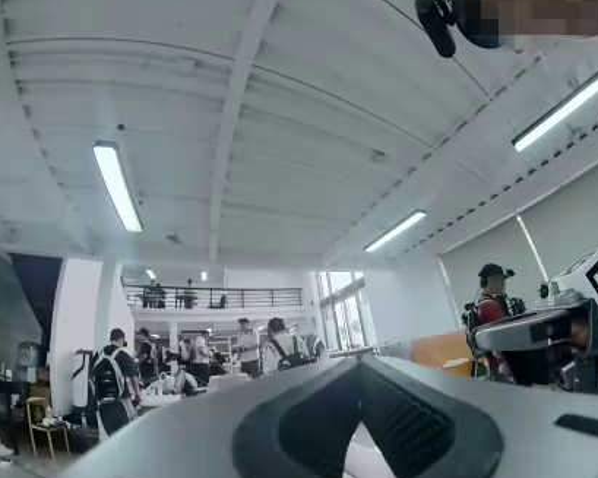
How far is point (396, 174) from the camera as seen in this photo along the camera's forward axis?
218.9 cm

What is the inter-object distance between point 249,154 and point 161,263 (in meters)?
2.243

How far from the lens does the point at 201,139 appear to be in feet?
5.589

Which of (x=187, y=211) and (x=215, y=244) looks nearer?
(x=187, y=211)

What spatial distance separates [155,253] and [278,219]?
6.116 feet

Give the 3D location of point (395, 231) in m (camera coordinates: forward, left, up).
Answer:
(2.584, -1.200, 0.097)

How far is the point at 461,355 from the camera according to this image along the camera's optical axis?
8.865ft

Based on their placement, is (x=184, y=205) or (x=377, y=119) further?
(x=184, y=205)

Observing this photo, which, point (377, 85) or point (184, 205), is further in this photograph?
point (184, 205)

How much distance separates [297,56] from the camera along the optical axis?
1.175 metres

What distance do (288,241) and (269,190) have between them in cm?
125.6

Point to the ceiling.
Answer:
(249,44)

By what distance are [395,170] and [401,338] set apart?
149.38 inches

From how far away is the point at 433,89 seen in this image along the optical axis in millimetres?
1290

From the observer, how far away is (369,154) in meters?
1.926

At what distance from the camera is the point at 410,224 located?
2.428 m

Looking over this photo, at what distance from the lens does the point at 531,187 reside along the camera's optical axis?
2058 mm

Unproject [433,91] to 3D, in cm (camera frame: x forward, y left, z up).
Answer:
(129.8, -96.3, 115.8)
